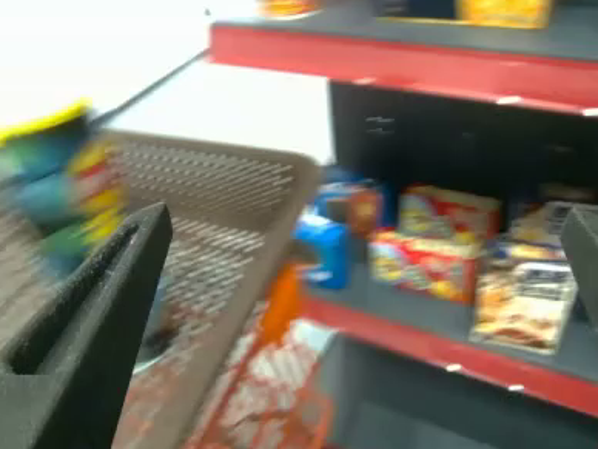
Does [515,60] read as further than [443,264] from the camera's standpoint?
No

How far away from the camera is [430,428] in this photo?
3.236ft

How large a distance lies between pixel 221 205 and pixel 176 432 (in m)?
0.24

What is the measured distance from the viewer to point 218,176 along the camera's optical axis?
0.47 meters

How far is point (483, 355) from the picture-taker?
0.68 meters

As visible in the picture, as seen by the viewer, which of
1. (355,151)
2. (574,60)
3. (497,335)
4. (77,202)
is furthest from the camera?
(355,151)

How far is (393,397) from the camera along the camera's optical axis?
3.421ft

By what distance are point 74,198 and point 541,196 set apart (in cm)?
60.3

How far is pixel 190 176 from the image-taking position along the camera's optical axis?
477 millimetres

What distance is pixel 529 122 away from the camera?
0.70 m

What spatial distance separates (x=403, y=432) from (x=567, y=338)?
1.449 ft

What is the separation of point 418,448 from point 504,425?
0.594 feet

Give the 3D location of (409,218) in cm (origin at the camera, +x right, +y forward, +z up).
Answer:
(18.2, 83.4, 0.9)

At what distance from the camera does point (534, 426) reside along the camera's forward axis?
0.96 meters

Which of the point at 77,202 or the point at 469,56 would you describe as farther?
the point at 469,56

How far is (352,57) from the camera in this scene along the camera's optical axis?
1.658 feet

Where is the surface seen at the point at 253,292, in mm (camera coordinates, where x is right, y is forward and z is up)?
(-31, 358, -48)

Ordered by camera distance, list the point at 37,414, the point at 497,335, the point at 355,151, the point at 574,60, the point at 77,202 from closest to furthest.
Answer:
the point at 37,414 < the point at 77,202 < the point at 574,60 < the point at 497,335 < the point at 355,151

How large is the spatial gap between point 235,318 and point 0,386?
0.877 feet

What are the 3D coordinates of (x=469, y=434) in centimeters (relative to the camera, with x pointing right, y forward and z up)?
(33.7, 96.7, -41.4)

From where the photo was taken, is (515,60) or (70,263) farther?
(515,60)

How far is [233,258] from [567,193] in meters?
0.48

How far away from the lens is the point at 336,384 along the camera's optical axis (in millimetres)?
1081
